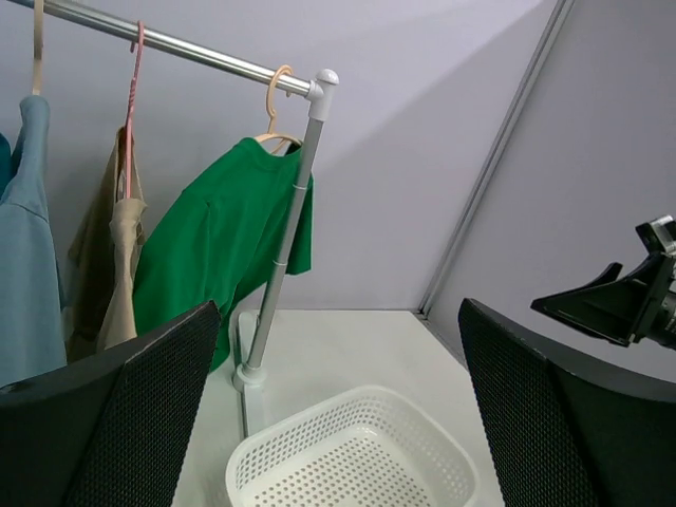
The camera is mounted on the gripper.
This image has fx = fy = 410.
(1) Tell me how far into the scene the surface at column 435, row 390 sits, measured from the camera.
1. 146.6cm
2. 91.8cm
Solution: 2
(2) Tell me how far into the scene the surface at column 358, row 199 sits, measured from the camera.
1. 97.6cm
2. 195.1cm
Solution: 1
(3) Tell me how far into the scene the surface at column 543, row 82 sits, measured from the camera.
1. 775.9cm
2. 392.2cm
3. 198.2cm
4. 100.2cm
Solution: 4
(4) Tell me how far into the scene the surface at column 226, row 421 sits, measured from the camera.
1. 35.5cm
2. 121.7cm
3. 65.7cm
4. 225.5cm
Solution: 3
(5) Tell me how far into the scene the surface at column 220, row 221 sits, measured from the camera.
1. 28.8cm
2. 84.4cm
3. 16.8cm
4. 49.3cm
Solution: 4
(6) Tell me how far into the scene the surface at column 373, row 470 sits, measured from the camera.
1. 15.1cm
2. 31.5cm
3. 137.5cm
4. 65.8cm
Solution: 4
